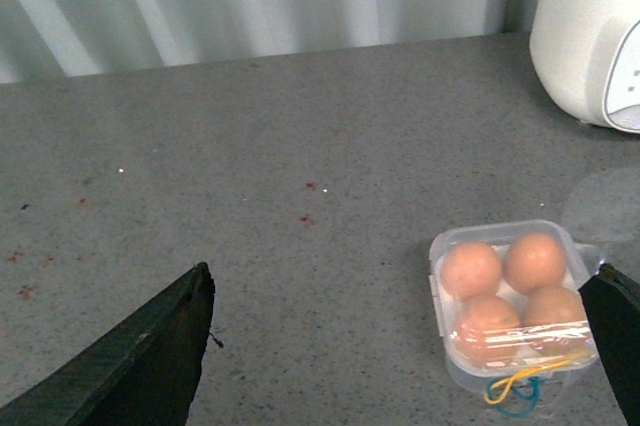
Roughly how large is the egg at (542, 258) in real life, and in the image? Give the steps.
Actual span ≈ 4.3 cm
Edges: (504, 271), (564, 252)
Span in the image = √((564 - 504)² + (271 - 252)²) = 63 px
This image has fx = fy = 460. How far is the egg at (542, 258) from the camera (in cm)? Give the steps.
Depth = focal length × actual span / span in the image = 460 × 4.3 / 63 = 31.4 cm
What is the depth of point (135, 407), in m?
0.071
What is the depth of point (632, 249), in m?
0.380
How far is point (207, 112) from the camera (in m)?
0.601
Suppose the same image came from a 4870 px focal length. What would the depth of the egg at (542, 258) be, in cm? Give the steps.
Depth = focal length × actual span / span in the image = 4870 × 4.3 / 63 = 332.4 cm
